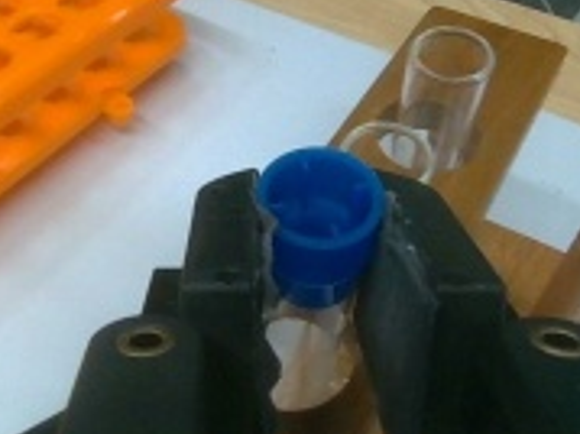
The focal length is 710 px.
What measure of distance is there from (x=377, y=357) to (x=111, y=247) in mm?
166

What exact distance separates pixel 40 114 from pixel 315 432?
0.630 feet

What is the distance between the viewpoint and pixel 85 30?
0.774 feet

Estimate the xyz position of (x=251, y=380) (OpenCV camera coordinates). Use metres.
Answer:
(-0.004, 0.017, 0.074)

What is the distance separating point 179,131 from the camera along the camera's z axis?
0.27 m

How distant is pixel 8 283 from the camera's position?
22.6 centimetres

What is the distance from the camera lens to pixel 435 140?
0.14 metres

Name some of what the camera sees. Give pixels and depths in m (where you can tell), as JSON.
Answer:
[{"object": "blue cap", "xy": [319, 228], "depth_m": 0.088}, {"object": "wooden rack", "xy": [503, 79]}]

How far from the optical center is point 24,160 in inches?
9.27

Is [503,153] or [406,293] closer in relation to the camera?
[406,293]

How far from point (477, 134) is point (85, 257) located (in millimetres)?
139

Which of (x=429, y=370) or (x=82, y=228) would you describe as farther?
(x=82, y=228)

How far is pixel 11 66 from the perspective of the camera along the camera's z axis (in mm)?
221

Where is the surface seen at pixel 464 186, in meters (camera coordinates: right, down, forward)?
(0.034, -0.006, 0.142)

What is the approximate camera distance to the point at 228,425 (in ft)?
0.25

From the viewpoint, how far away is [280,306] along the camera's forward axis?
89 mm

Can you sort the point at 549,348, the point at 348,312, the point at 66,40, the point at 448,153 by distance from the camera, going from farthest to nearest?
the point at 66,40
the point at 448,153
the point at 348,312
the point at 549,348

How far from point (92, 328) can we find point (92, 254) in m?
0.03
